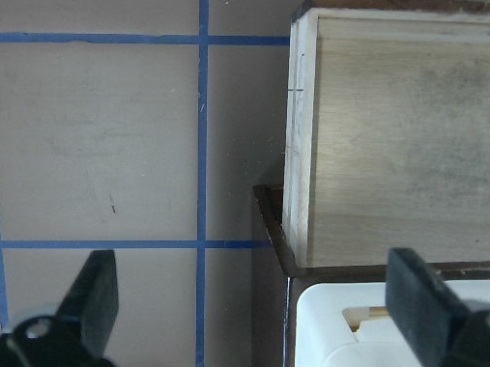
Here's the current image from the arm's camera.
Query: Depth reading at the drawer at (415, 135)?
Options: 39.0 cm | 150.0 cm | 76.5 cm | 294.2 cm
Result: 39.0 cm
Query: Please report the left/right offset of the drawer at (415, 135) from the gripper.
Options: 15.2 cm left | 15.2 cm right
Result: 15.2 cm right
